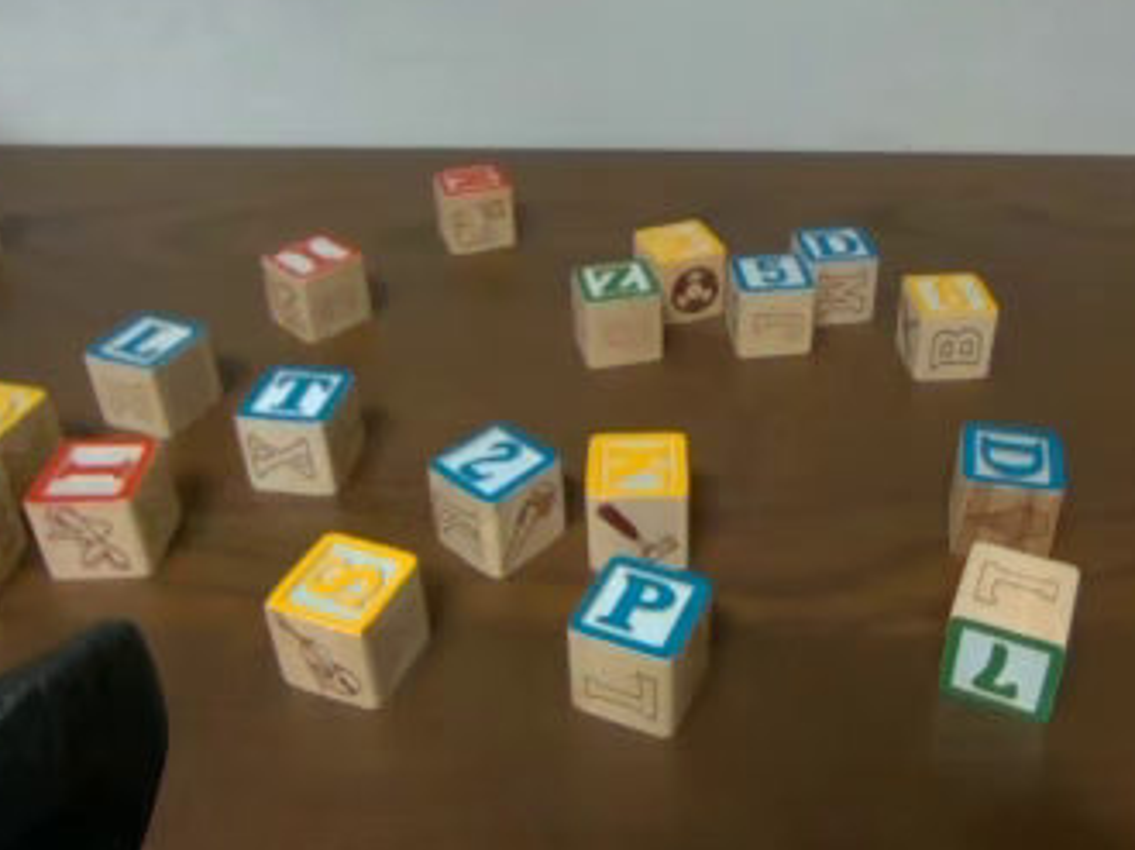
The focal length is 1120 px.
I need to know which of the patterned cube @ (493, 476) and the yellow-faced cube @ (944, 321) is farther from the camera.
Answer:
the yellow-faced cube
